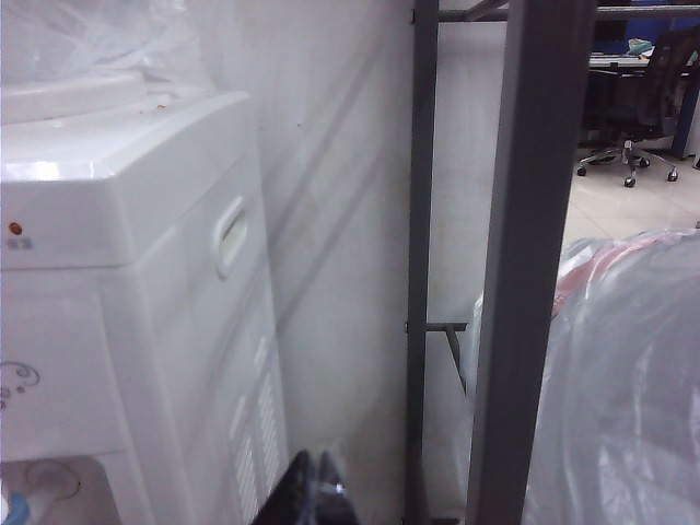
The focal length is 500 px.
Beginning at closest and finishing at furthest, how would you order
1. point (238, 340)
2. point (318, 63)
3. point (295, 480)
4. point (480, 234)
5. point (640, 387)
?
point (295, 480), point (640, 387), point (238, 340), point (318, 63), point (480, 234)

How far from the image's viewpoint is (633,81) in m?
3.415

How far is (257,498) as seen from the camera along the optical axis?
0.478 metres

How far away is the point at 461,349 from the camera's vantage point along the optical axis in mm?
508

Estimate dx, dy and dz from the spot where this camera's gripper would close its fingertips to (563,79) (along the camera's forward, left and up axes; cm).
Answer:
(3.9, -6.5, 8.6)

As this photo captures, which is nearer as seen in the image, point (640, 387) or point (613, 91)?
point (640, 387)

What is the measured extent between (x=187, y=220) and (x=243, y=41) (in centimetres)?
24.4

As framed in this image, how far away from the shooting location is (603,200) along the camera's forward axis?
9.600 feet

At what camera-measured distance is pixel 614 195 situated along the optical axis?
300.4cm

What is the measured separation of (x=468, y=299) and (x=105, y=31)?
1.343ft

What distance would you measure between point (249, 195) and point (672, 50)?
12.223ft

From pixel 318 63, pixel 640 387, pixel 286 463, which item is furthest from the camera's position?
pixel 286 463

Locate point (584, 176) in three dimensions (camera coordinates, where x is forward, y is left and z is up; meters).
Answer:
(3.368, -1.539, 0.569)

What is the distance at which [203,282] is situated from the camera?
31.3 cm

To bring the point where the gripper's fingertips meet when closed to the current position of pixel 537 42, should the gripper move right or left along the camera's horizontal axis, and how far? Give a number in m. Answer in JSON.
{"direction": "right", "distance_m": 0.056}

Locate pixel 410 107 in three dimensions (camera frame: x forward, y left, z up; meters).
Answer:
(0.467, -0.051, 0.144)

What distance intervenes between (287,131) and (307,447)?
1.355ft

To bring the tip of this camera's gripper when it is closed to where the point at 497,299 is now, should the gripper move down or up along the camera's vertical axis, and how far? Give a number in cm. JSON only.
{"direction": "up", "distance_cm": 2.4}

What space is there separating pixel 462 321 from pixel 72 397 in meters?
0.406

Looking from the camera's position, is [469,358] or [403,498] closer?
[469,358]

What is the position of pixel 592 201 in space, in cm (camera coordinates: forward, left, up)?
(290.9, -137.4, 34.5)

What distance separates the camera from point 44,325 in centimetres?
22.2

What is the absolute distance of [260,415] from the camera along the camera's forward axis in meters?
0.490

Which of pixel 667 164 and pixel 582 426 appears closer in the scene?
pixel 582 426

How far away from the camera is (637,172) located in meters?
3.413

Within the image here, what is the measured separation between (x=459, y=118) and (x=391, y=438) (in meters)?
0.408

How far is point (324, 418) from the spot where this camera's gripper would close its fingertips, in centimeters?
56.8
